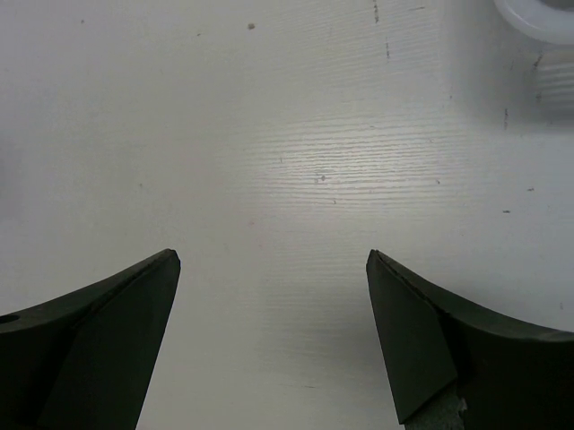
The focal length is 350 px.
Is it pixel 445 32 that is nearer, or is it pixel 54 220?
pixel 445 32

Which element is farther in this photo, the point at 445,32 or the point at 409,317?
the point at 445,32

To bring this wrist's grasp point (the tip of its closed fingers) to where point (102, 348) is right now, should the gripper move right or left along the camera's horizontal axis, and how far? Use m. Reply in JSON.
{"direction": "left", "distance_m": 0.041}

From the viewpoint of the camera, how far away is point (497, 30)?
0.257 meters

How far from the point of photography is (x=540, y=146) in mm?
247

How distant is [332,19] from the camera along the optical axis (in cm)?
29.5

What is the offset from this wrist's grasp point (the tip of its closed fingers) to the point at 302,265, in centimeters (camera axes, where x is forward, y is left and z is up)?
(15.1, -1.9, -2.2)

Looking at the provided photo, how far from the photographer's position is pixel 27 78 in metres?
0.405

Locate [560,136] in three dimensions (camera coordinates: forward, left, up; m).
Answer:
(0.243, -0.191, 0.059)

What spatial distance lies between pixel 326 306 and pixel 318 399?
0.079m

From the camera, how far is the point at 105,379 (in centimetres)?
9.1

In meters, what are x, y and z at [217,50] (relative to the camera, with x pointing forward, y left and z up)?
(0.329, 0.066, 0.160)

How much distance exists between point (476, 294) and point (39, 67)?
50.5cm

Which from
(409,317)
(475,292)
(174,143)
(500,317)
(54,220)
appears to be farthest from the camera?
(54,220)

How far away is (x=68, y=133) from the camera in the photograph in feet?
1.260

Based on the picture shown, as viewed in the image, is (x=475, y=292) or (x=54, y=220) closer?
(x=475, y=292)

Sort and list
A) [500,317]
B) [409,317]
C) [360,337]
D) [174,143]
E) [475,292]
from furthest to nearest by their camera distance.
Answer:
[174,143] → [360,337] → [475,292] → [409,317] → [500,317]

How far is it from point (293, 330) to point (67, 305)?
23.5 cm

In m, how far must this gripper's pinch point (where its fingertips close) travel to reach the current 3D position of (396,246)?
0.157

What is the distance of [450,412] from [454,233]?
21.0 cm

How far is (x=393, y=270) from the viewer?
119 mm

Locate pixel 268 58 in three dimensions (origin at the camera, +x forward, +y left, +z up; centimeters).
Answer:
(31.3, 1.7, 14.5)

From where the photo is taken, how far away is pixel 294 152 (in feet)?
0.996

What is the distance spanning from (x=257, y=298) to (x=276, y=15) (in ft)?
0.831

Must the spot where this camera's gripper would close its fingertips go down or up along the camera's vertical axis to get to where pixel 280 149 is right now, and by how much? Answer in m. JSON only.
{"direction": "up", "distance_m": 0.079}

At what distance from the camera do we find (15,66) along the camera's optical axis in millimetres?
411

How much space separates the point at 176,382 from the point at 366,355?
0.608 feet
